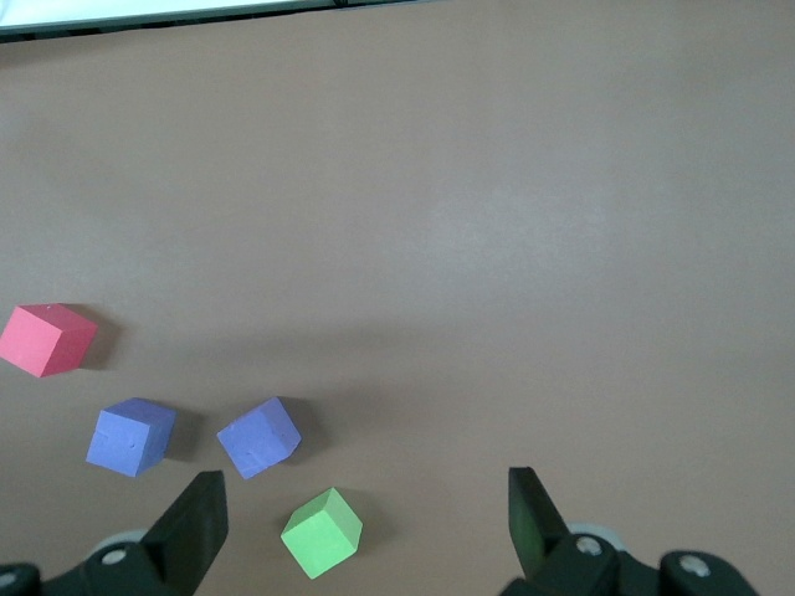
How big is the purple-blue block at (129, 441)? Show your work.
True size ≈ 8.2 cm
Opposite edges: (119, 472), (143, 400)
Size in pixels = √((143 - 119)² + (472 - 400)²) = 76 px
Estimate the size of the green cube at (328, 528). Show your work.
True size ≈ 7.9 cm
Opposite edges: (291, 554), (353, 512)
Size in pixels = √((353 - 291)² + (554 - 512)²) = 75 px
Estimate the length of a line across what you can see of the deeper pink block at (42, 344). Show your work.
True size ≈ 8.3 cm
Opposite edges: (29, 372), (62, 306)
Size in pixels = √((62 - 29)² + (372 - 306)²) = 74 px
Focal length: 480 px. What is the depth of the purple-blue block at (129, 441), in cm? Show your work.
Distance from the camera = focal length · true size / size in pixels = 480 · 8.2 / 76 = 51.8 cm
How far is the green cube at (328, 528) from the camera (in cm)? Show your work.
Distance from the camera = focal length · true size / size in pixels = 480 · 7.9 / 75 = 50.6 cm
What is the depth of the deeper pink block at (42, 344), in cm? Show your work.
Distance from the camera = focal length · true size / size in pixels = 480 · 8.3 / 74 = 53.8 cm
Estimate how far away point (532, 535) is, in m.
0.123
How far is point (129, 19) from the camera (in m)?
0.550
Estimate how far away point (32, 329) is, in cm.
52.1
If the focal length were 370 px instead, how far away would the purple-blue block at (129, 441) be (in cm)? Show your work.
Distance from the camera = focal length · true size / size in pixels = 370 · 8.2 / 76 = 39.9 cm
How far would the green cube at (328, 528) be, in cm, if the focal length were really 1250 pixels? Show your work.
Distance from the camera = focal length · true size / size in pixels = 1250 · 7.9 / 75 = 131.7 cm
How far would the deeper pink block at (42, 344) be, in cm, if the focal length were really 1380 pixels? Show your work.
Distance from the camera = focal length · true size / size in pixels = 1380 · 8.3 / 74 = 154.8 cm
